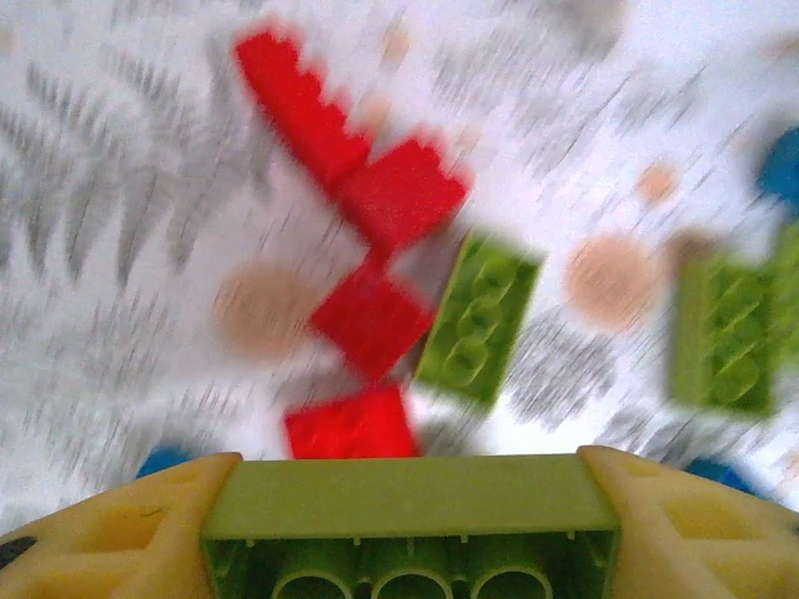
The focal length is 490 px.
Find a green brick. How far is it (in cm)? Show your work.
Pixel: (470, 343)
Endpoints: (453, 393), (507, 247)
Size in pixels = √((507 − 453)² + (393 − 247)²) = 156 px
Real size ≈ 6.0 cm
Depth = focal length × real size / size in pixels = 490 × 6.0 / 156 = 18.8 cm
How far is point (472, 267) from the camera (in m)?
0.188
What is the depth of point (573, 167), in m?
0.219
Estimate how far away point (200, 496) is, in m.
0.075
